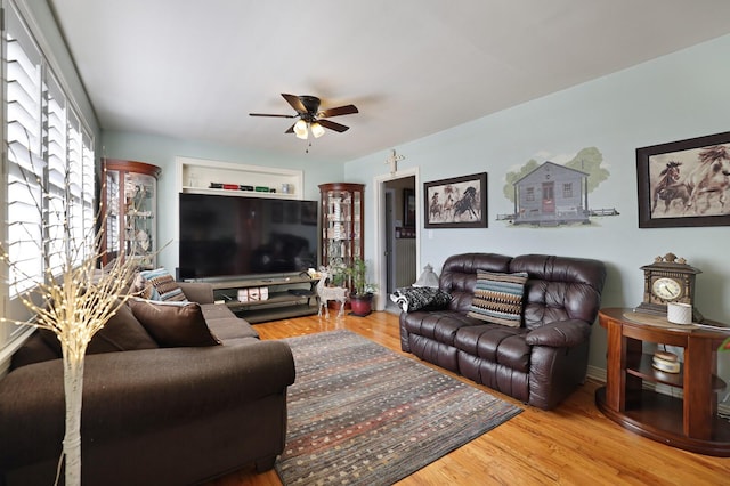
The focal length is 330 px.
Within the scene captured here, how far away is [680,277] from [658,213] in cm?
58

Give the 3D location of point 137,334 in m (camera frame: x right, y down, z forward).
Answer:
(-1.09, 0.44, 1.56)

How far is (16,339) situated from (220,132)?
3.33m

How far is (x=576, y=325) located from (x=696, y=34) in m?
2.09

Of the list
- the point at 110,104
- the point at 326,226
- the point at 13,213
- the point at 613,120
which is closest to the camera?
the point at 13,213

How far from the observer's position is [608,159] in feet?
8.87

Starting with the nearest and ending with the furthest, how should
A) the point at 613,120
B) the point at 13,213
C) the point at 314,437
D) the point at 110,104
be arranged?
the point at 13,213 < the point at 314,437 < the point at 613,120 < the point at 110,104

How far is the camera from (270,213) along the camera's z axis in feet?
15.9

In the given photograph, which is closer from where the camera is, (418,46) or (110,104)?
(418,46)

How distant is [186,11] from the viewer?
1.90 metres

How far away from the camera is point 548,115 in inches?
121

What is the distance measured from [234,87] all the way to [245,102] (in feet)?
1.07

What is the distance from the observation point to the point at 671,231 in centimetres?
239

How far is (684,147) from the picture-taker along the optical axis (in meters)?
2.32

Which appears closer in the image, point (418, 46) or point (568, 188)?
point (418, 46)

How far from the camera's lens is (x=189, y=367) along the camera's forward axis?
1378 mm

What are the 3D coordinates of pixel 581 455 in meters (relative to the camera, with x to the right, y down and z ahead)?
(1.18, 1.16, 1.78)

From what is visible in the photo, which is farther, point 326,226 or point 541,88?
point 326,226

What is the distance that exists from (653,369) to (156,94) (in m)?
4.46

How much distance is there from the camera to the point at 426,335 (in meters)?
2.94

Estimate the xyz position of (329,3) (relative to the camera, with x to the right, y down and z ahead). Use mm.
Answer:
(-203, -1350, 1839)

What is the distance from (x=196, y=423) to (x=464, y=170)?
350 centimetres

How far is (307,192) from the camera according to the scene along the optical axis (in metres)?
5.47
